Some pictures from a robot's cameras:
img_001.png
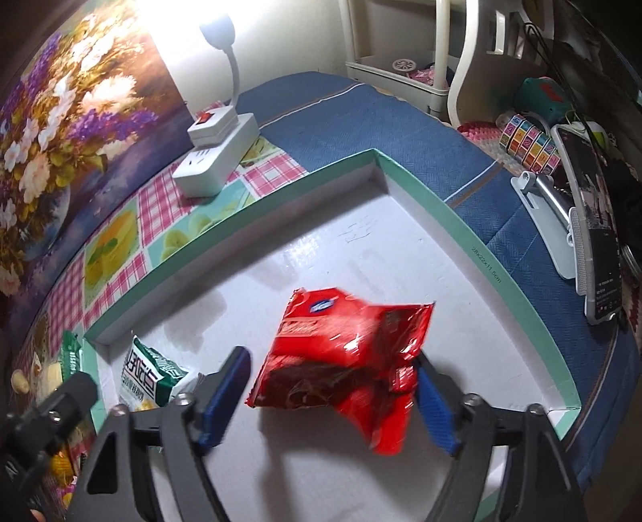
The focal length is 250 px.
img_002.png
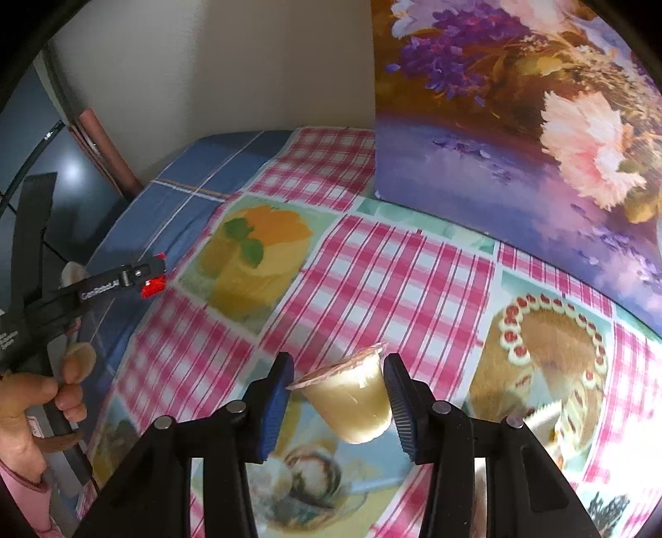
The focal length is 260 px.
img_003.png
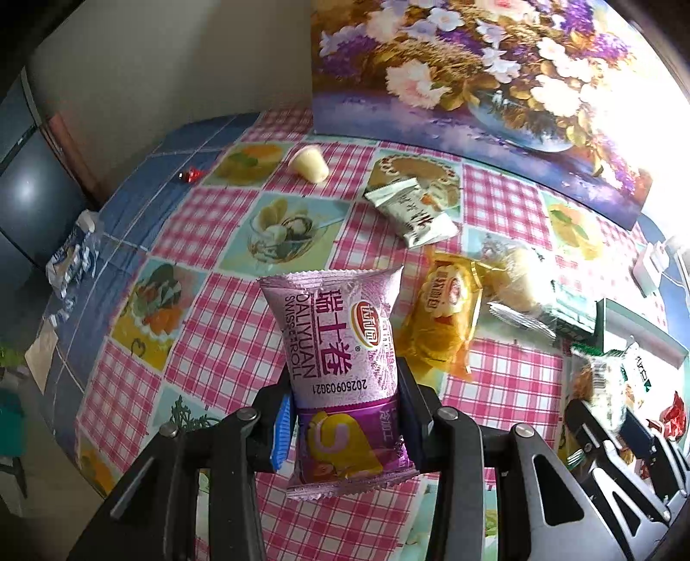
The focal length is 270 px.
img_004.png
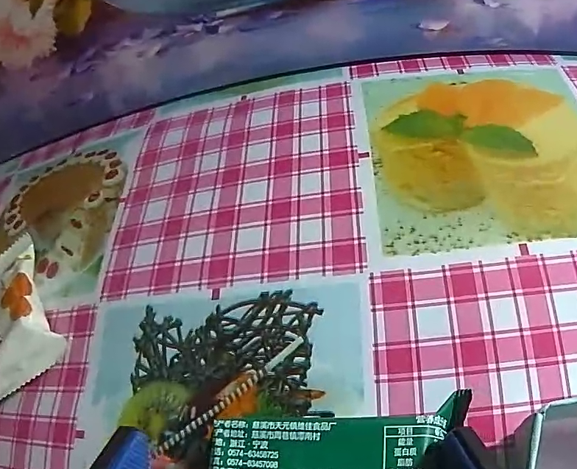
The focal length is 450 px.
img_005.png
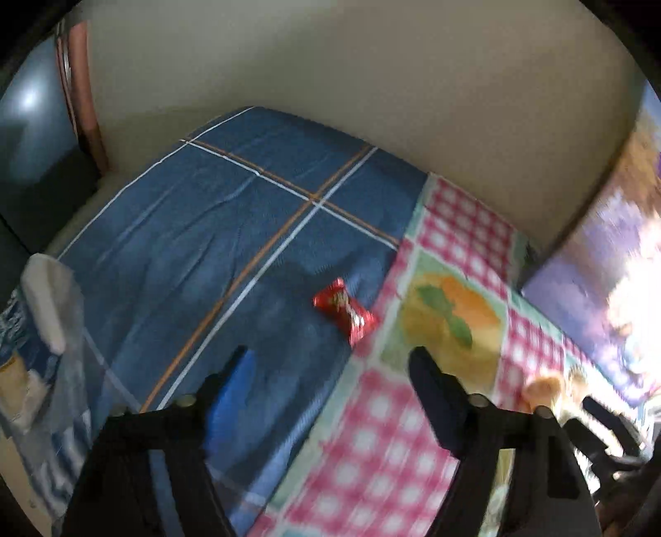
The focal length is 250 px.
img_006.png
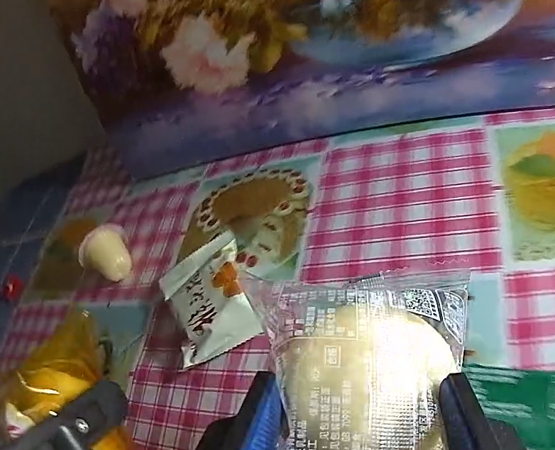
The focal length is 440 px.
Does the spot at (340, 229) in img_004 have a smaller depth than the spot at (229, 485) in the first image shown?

no

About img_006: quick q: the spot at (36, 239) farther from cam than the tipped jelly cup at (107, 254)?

yes

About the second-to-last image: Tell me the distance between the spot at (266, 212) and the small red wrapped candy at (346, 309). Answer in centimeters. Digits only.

11.3

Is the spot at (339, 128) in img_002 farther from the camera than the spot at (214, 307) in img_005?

yes

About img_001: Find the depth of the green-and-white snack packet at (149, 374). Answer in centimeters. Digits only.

11.1

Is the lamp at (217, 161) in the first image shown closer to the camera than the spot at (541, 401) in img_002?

no

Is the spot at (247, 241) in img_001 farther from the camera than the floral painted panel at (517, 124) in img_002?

yes

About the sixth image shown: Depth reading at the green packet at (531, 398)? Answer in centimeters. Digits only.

14.5

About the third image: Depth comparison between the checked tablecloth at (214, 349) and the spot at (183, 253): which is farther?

spot at (183, 253)

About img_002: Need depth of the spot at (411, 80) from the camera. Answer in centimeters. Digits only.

11.6

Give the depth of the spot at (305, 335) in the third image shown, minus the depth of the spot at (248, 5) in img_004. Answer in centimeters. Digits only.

-13.8

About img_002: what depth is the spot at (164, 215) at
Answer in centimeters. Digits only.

27.7

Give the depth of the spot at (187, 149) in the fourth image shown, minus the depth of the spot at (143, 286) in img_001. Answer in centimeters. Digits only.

9.7

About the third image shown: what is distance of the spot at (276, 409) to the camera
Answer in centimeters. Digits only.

8.1

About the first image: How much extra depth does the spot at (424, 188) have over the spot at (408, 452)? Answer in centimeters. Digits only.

3.6

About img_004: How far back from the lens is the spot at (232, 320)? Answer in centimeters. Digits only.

17.4

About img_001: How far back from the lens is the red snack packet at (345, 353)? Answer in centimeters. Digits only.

8.4

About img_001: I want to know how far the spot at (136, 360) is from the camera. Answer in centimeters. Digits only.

11.8

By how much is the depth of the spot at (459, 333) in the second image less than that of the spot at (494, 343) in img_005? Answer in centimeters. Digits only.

5.6

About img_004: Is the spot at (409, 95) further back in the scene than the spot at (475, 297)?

yes

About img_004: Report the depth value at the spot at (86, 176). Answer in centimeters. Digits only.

26.1

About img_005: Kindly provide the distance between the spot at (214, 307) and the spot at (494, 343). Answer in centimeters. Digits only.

23.9

